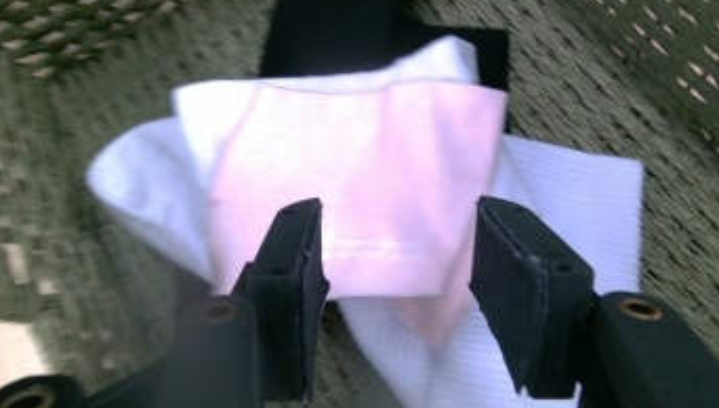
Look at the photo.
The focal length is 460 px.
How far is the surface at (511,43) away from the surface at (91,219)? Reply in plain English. It's about 213 mm.
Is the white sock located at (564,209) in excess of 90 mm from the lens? Yes
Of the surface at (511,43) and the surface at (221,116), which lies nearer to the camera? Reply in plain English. It's the surface at (221,116).
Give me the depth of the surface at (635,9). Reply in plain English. 195 mm.
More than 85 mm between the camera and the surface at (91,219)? Yes
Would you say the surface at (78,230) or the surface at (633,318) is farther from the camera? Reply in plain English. It would be the surface at (78,230).
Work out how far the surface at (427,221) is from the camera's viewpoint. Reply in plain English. 156 mm or so.
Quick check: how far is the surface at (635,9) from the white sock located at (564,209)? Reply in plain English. Roughly 94 mm in a straight line.
